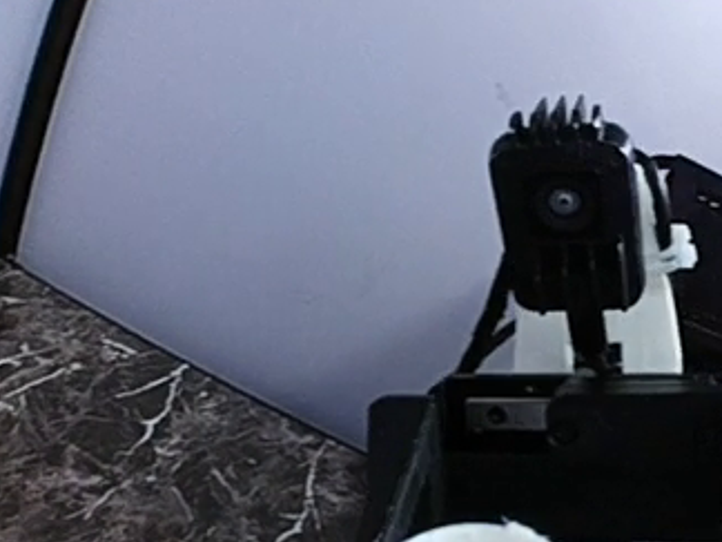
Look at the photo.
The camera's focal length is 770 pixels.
distance camera the surface at 150,500
Reply in plain English.
Answer: Around 601 mm.
What is the Euclidean distance between the surface at 14,331 and the surface at 711,308? Reply in plain English.
Answer: About 687 mm apart.
Guess how far the surface at 711,308 is from the lens. Reply in plain English.
Answer: Its depth is about 253 mm.
If I'm looking through this camera, how far away is the surface at 440,371? Reply in plain English.
Answer: 819 mm.
For the surface at 703,514 and the surface at 342,476, whose distance to the camera is larger? Reply in plain English.
Answer: The surface at 342,476 is deeper.
The surface at 197,337: more than 400 mm from the lens or not? Return a boolean.
Answer: True
Distance of the surface at 14,331 from the lens? Reply in plain English.
Answer: I'd say 737 mm.
